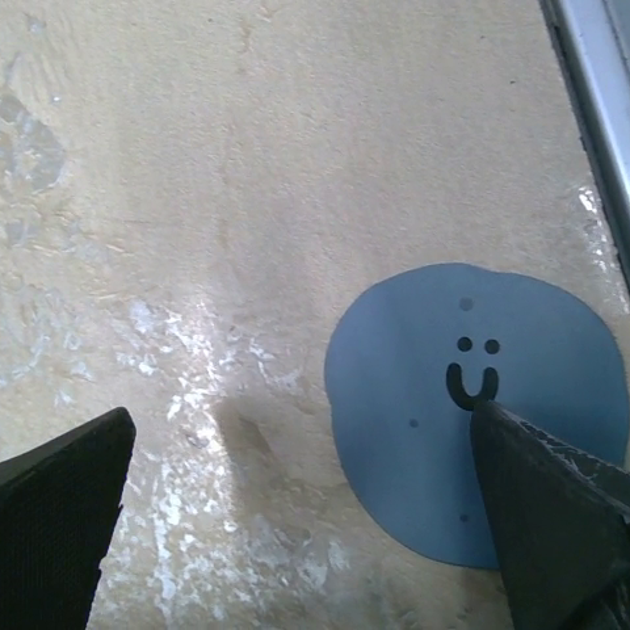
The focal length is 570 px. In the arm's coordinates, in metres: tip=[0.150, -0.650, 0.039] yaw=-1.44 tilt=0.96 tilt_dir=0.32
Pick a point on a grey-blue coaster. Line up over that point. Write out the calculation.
Grey-blue coaster: at (414, 420)
Where the gripper would land: (326, 411)
Offset right in the picture ≈ 0.025 m
Offset up in the picture ≈ -0.002 m
Picture right, in the arm's axes = (cos(yaw), sin(yaw)) = (cos(-1.44), sin(-1.44)) = (0.130, -0.991)
Picture up, in the arm's axes = (-sin(yaw), cos(yaw)) = (0.991, 0.130)
Move = offset right × picture right + offset up × picture up = 0.025 × (0.130, -0.991) + (-0.002) × (0.991, 0.130) = (0.001, -0.025) m
Target = tip + move = (0.150, -0.650) + (0.001, -0.025) = (0.151, -0.675) m
Distance to move = √(0.001² + (-0.025)²) = 0.025 m
Lined up already (within 0.02 m)? 0.025 ≥ 0.02, so no
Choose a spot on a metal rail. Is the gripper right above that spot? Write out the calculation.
Metal rail: at (624, 171)
Where the gripper would land: (326, 411)
Offset right in the picture ≈ 0.083 m
Offset up in the picture ≈ 0.067 m
Picture right, in the arm's axes = (cos(yaw), sin(yaw)) = (cos(-1.44), sin(-1.44)) = (0.130, -0.991)
Picture up, in the arm's axes = (-sin(yaw), cos(yaw)) = (0.991, 0.130)
Move = offset right × picture right + offset up × picture up = 0.083 × (0.130, -0.991) + 0.067 × (0.991, 0.130) = (0.077, -0.074) m
Target = tip + move = (0.150, -0.650) + (0.077, -0.074) = (0.227, -0.724) m
Distance to move = √(0.077² + (-0.074)²) = 0.107 m
Lined up (within 0.02 m)? 0.107 ≥ 0.02, so no
